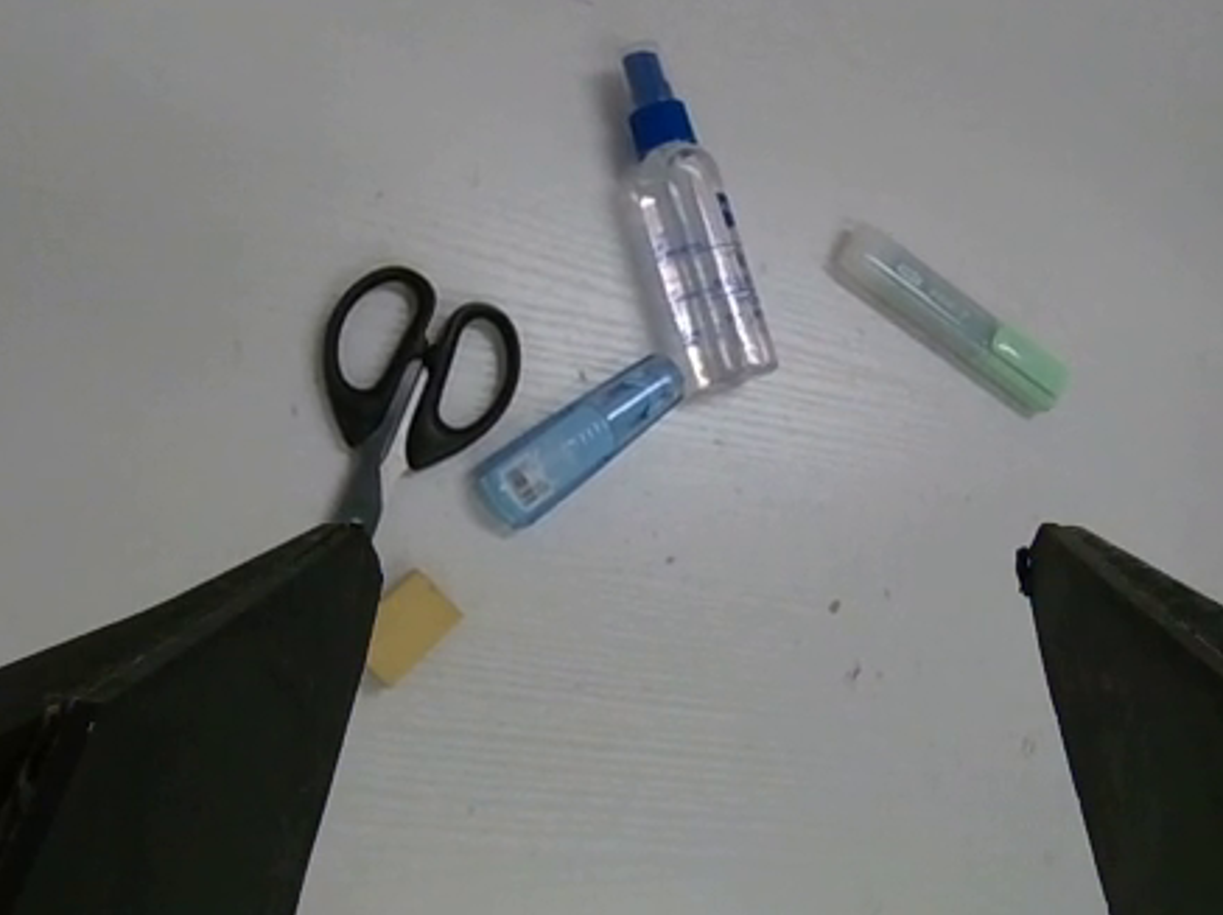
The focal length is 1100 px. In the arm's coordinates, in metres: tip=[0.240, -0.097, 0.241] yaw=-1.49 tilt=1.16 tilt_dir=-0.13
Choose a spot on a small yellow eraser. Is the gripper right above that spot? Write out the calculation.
Small yellow eraser: at (415, 614)
Spot straight below the gripper: (422, 618)
Error right in the picture ≈ -0.002 m
Error up in the picture ≈ 0.001 m
Picture right, in the arm's axes = (cos(yaw), sin(yaw)) = (cos(-1.49), sin(-1.49)) = (0.081, -0.997)
Picture up, in the arm's axes = (-sin(yaw), cos(yaw)) = (0.997, 0.081)
Move = error right × picture right + error up × picture up = -0.002 × (0.081, -0.997) + 0.001 × (0.997, 0.081) = (0.001, 0.002) m
Goal = tip + move = (0.240, -0.097) + (0.001, 0.002) = (0.241, -0.095) m
Length of the move = √(0.001² + 0.002²) = 0.002 m
Lined up (within 0.02 m)? 0.002 < 0.02, so yes
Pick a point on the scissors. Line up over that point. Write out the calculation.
Scissors: at (373, 412)
Spot straight below the gripper: (422, 618)
Error right in the picture ≈ -0.019 m
Error up in the picture ≈ 0.066 m
Picture right, in the arm's axes = (cos(yaw), sin(yaw)) = (cos(-1.49), sin(-1.49)) = (0.081, -0.997)
Picture up, in the arm's axes = (-sin(yaw), cos(yaw)) = (0.997, 0.081)
Move = error right × picture right + error up × picture up = -0.019 × (0.081, -0.997) + 0.066 × (0.997, 0.081) = (0.064, 0.024) m
Goal = tip + move = (0.240, -0.097) + (0.064, 0.024) = (0.304, -0.073) m
Length of the move = √(0.064² + 0.024²) = 0.068 m
Already lined up (within 0.02 m)? 0.068 ≥ 0.02, so no
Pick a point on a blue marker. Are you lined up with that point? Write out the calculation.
Blue marker: at (547, 465)
Spot straight below the gripper: (422, 618)
Error right in the picture ≈ 0.037 m
Error up in the picture ≈ 0.051 m
Picture right, in the arm's axes = (cos(yaw), sin(yaw)) = (cos(-1.49), sin(-1.49)) = (0.081, -0.997)
Picture up, in the arm's axes = (-sin(yaw), cos(yaw)) = (0.997, 0.081)
Move = error right × picture right + error up × picture up = 0.037 × (0.081, -0.997) + 0.051 × (0.997, 0.081) = (0.054, -0.033) m
Goal = tip + move = (0.240, -0.097) + (0.054, -0.033) = (0.294, -0.130) m
Length of the move = √(0.054² + (-0.033)²) = 0.063 m
Lined up (within 0.02 m)? 0.063 ≥ 0.02, so no
